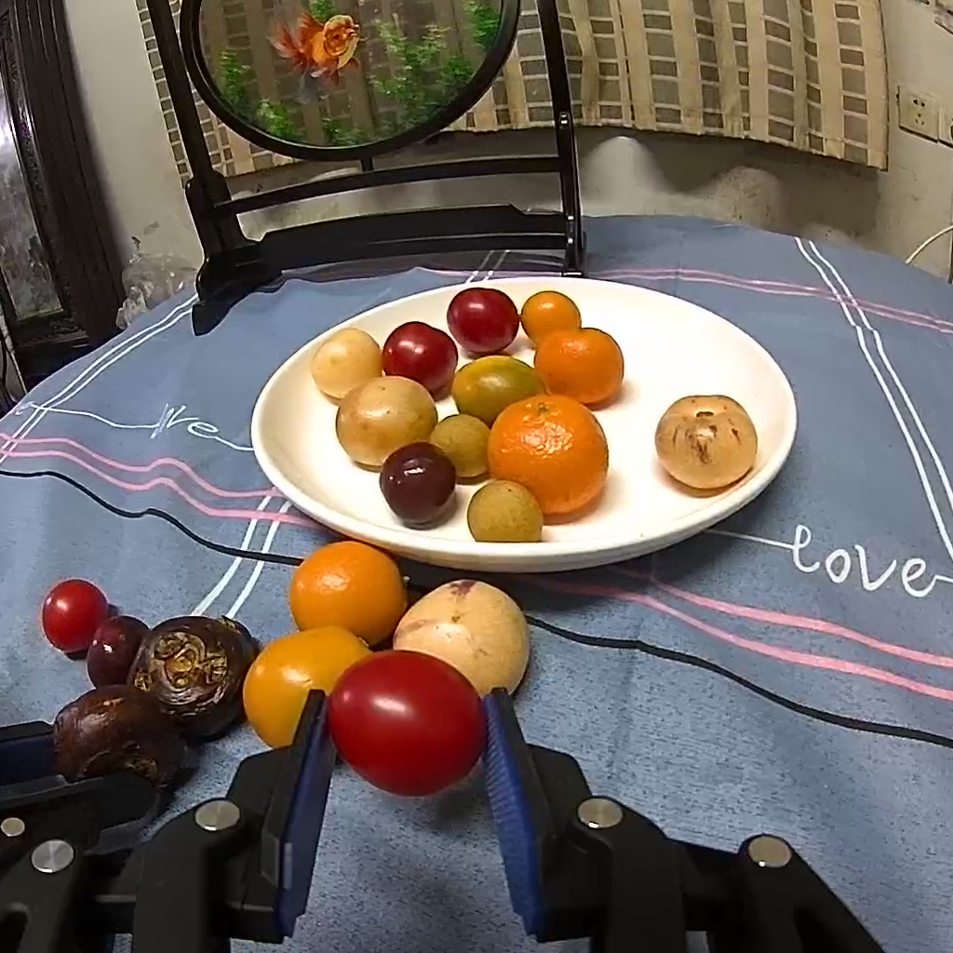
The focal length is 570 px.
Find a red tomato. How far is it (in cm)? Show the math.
Pixel: (406, 719)
Edges: (348, 669), (466, 774)
Apparent size = sqrt((466 - 348)^2 + (774 - 669)^2) = 158 px
Physical size: about 3.1 cm
Depth = focal length * physical size / apparent size = 570 * 3.1 / 158 = 11.2 cm
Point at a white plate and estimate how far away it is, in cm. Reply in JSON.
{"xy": [679, 346], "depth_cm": 27.6}
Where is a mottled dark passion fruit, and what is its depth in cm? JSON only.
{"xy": [194, 661], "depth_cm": 17.6}
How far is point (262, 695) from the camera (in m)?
0.153
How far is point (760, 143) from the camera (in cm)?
65.2
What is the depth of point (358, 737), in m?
0.106
